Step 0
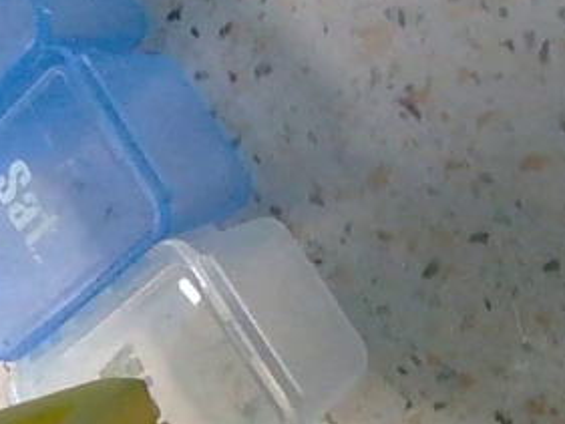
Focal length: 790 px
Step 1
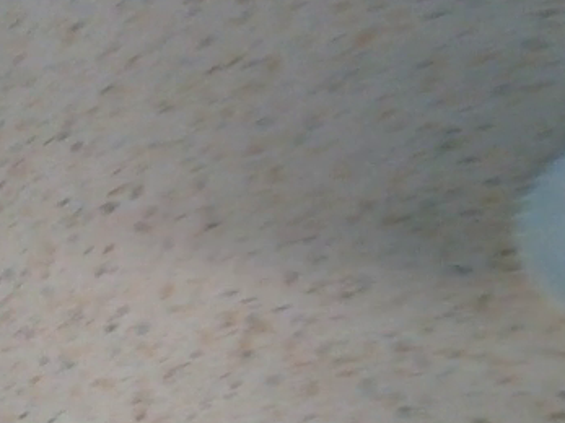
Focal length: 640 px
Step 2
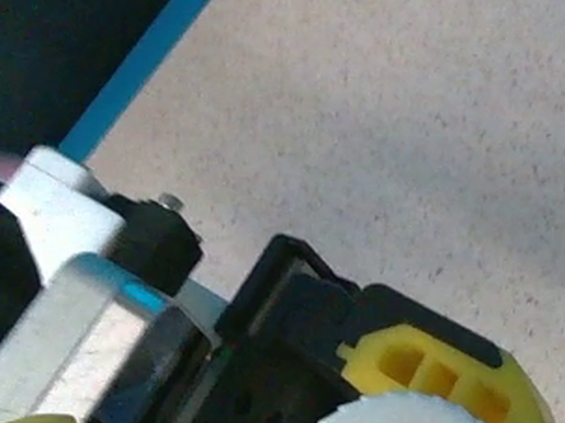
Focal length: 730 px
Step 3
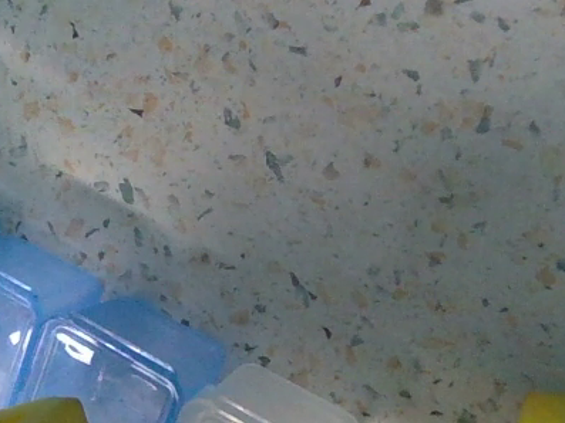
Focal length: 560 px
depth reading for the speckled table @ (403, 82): 3.8 inches
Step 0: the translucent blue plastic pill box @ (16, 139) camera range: 4.3 inches
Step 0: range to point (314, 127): 4.4 inches
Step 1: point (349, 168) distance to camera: 6.5 inches
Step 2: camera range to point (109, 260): 6.3 inches
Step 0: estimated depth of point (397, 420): 4.4 inches
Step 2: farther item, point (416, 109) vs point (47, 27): Point (47, 27)
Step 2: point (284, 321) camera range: 7.8 inches
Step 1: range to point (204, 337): 6.8 inches
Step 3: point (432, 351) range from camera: 3.9 inches
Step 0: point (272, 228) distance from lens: 4.5 inches
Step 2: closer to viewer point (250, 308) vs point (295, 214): Point (250, 308)
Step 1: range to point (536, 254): 6.1 inches
